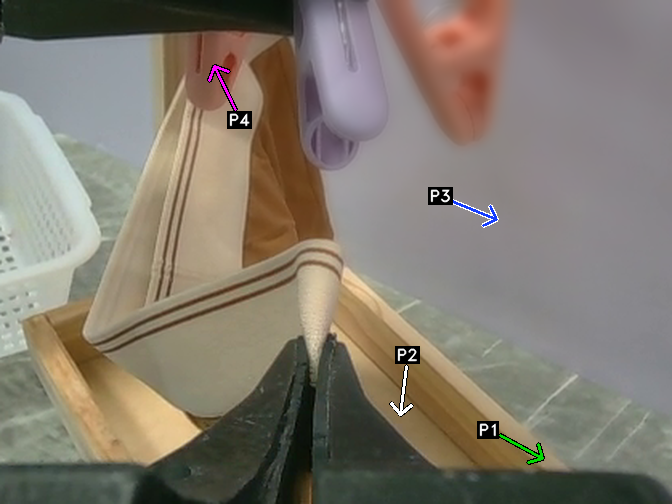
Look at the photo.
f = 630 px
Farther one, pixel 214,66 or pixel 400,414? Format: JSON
{"result": "pixel 400,414"}
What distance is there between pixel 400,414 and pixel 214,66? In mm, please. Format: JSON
{"result_mm": 343}
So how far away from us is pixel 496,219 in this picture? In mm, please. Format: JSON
{"result_mm": 512}
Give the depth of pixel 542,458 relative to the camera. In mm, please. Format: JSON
{"result_mm": 396}
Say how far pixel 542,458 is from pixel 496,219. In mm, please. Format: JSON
{"result_mm": 196}
